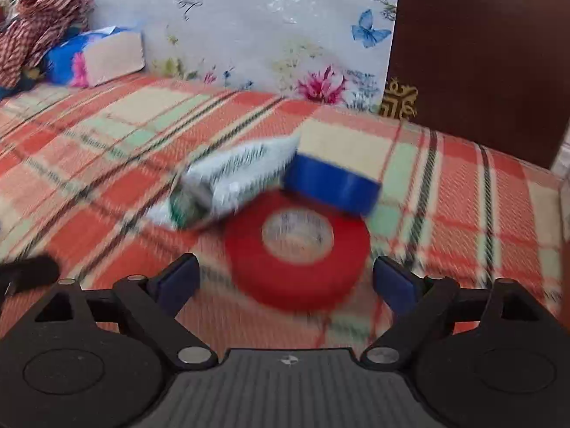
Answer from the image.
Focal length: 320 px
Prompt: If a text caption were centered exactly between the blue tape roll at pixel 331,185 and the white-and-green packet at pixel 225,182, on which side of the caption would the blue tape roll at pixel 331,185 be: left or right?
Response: Right.

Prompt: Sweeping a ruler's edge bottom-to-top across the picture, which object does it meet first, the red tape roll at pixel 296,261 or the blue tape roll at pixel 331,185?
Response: The red tape roll.

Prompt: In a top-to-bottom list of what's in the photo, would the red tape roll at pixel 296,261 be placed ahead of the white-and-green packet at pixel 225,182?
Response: No.

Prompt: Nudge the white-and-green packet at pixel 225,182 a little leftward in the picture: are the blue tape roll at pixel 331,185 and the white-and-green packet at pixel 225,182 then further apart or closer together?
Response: Further apart.

